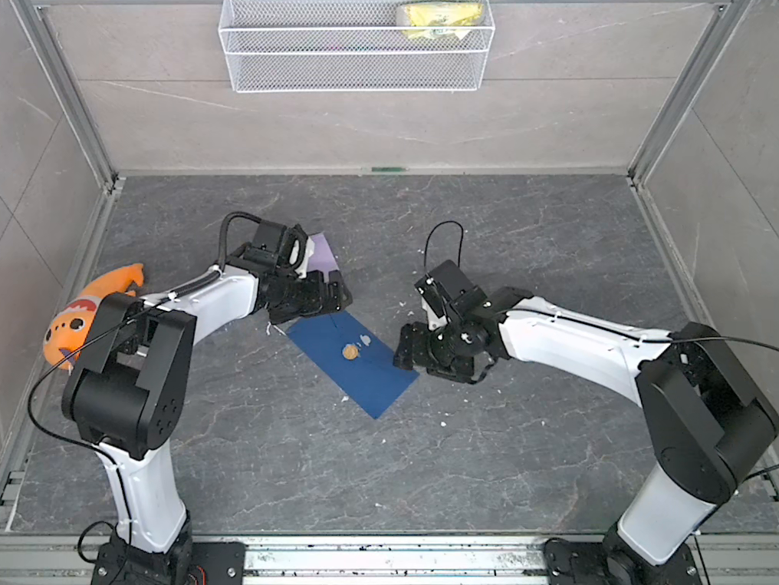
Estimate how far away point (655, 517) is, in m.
0.59
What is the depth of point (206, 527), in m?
0.79
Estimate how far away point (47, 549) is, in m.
0.78
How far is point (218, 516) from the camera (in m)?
0.80
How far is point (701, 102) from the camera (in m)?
1.09
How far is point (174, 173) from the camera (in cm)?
124.5
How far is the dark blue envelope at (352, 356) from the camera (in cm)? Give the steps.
Physical size: about 12.1 cm
Edge pixels: (328, 381), (377, 332)
Size in pixels = sqrt((377 - 328)^2 + (381 - 332)^2) = 69 px
Focal length: about 560 px
Depth = focal length * physical size / size in pixels = 560 * 12.1 / 69 = 98.2 cm
